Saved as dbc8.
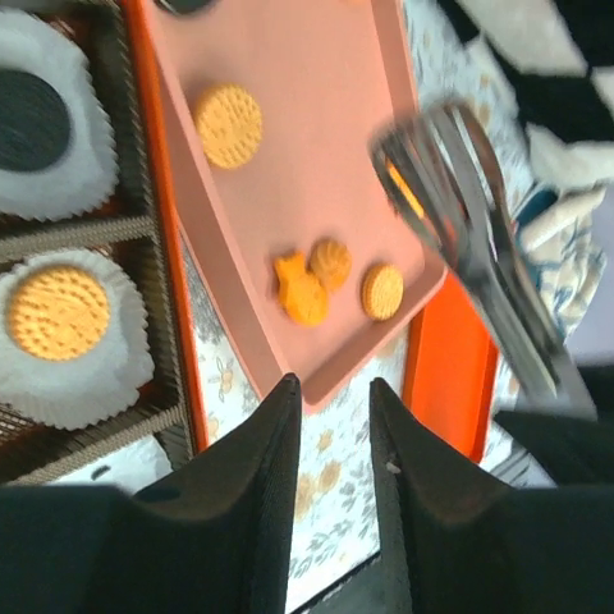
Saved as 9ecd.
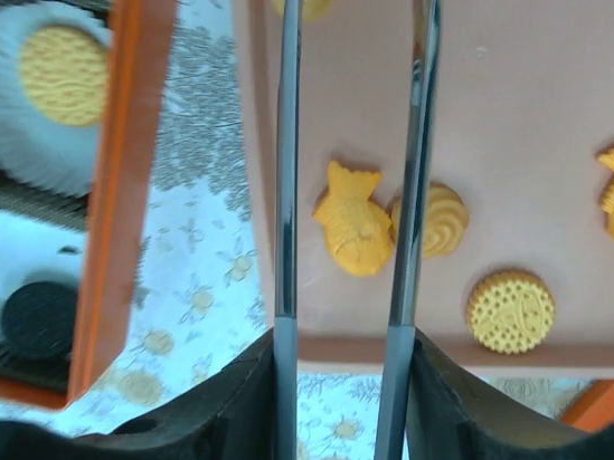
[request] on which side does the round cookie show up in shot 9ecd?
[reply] Right.
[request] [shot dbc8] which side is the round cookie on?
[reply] Left.
